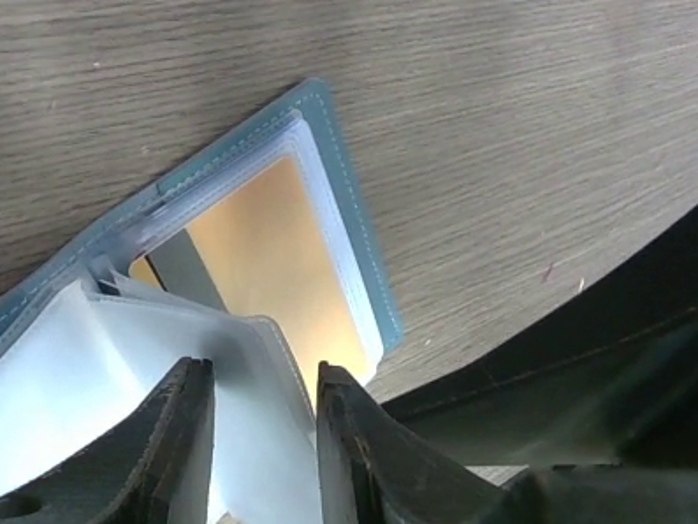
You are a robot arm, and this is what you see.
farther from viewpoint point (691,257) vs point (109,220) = point (109,220)
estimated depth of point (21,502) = 70 mm
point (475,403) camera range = 149 mm
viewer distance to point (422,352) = 275 mm
